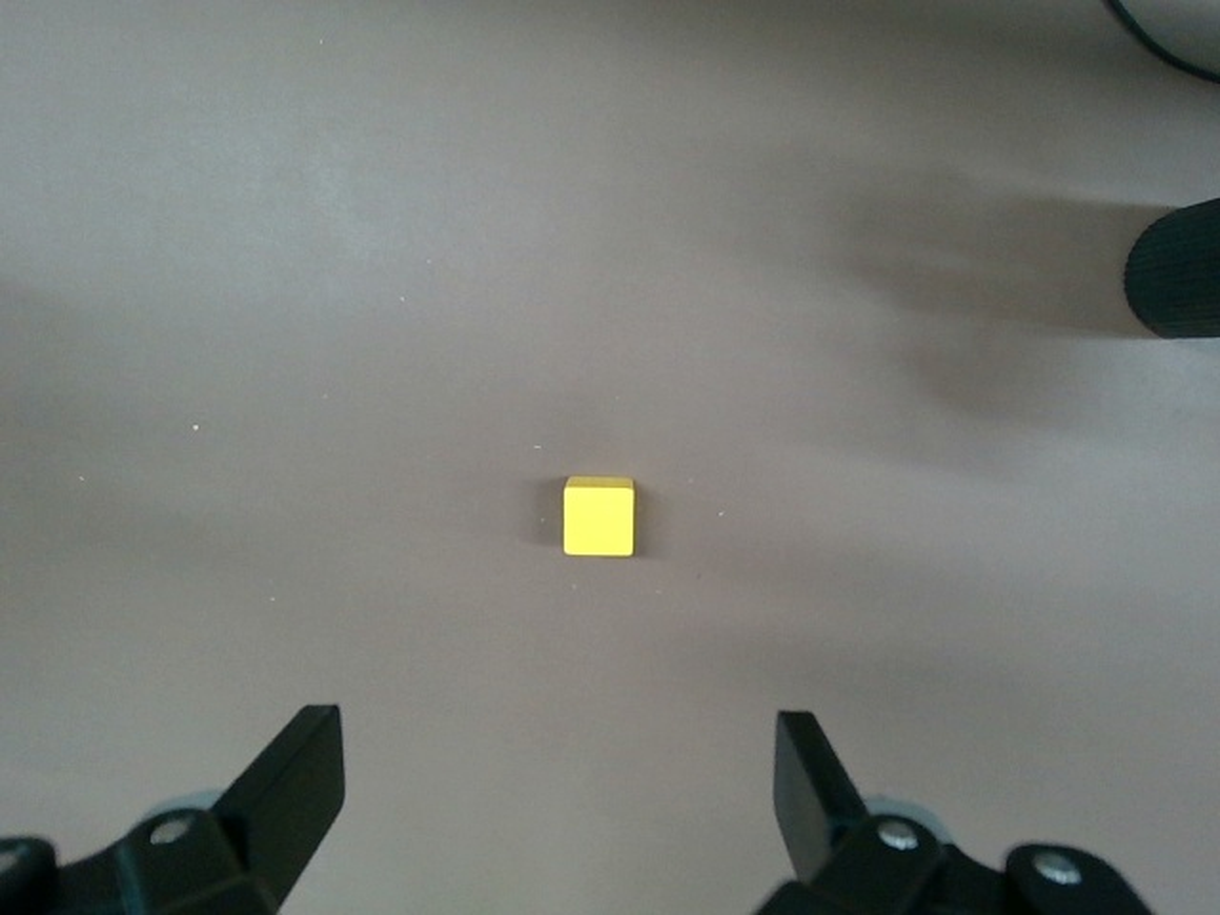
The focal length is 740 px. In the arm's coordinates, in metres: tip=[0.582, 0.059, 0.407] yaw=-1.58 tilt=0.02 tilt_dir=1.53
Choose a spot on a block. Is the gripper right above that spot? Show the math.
Block: pixel (599, 504)
Where the gripper would land: (604, 485)
Error right in the picture ~ -0.003 m
Error up in the picture ~ -0.012 m
Picture right, in the arm's axes = (cos(yaw), sin(yaw)) = (cos(-1.58), sin(-1.58)) = (-0.009, -1.000)
Picture up, in the arm's axes = (-sin(yaw), cos(yaw)) = (1.000, -0.009)
Move = error right * picture right + error up * picture up = -0.003 * (-0.009, -1.000) + (-0.012) * (1.000, -0.009) = (-0.012, 0.003) m
Goal = tip + move = (0.582, 0.059) + (-0.012, 0.003) = (0.570, 0.062) m
Length of the move = sqrt((-0.012)**2 + 0.003**2) = 0.012 m
Lined up (within 0.02 m)? 0.012 < 0.02, so yes
